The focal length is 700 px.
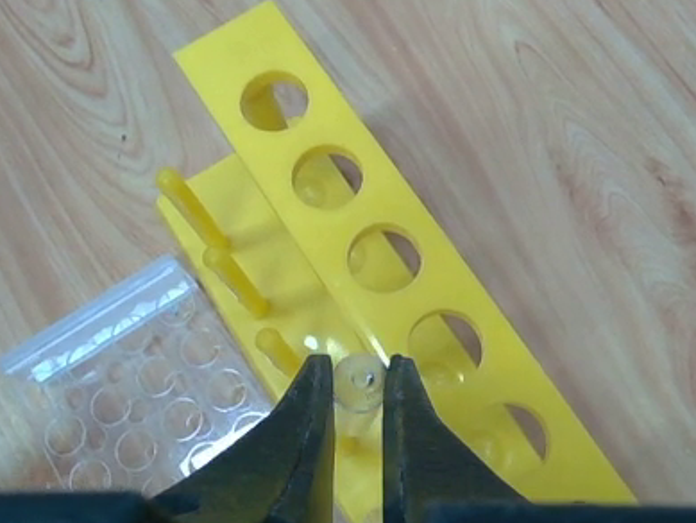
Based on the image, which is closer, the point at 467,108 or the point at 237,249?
the point at 237,249

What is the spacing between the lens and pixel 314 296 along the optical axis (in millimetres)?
284

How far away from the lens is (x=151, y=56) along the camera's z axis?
0.34 meters

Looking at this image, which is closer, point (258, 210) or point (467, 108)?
point (258, 210)

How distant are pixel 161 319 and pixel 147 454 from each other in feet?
0.18

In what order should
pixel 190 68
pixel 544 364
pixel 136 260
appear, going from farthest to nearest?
pixel 136 260, pixel 544 364, pixel 190 68

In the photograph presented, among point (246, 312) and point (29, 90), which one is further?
point (29, 90)

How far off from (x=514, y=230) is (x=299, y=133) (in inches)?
4.78

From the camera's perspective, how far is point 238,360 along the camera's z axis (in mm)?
290

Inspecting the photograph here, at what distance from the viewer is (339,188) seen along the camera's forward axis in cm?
30.6

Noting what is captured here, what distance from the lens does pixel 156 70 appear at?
13.35 inches

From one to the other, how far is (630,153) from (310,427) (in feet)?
0.84

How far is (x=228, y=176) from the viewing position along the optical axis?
11.85 inches

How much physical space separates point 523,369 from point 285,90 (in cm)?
15.2

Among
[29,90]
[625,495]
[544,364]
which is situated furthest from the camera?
[29,90]

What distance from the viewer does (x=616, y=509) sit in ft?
0.10

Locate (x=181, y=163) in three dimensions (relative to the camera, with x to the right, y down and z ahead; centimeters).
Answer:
(-7.5, -4.4, 32.3)

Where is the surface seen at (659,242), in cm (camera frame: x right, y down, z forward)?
(13.6, -0.8, 29.6)

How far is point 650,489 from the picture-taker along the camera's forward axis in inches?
10.44

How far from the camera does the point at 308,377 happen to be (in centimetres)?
13.0

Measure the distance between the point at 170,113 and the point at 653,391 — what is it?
24.7 cm

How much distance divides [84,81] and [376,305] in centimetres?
21.4

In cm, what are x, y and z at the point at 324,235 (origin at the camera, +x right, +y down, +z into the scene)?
(-0.7, -0.8, 21.2)
